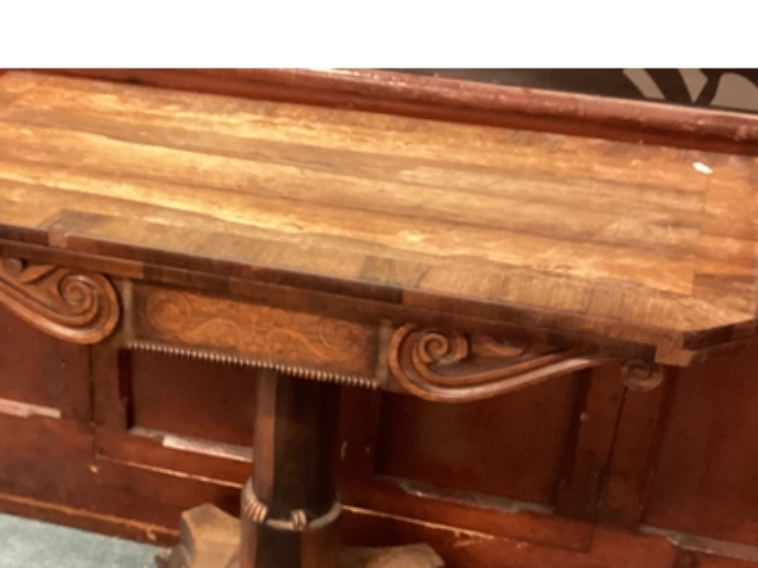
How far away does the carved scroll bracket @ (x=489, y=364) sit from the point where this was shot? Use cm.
It's about 162.0 cm away.
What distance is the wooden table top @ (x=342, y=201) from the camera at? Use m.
Close to 1.711 m.
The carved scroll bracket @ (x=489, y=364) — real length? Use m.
Roughly 0.261 m.
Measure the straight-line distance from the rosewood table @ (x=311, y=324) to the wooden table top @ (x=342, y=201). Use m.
Roughly 0.154 m in a straight line.
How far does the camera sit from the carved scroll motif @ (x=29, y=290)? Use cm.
169.9 cm from the camera.
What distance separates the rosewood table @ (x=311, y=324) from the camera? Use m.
Close to 1.636 m.
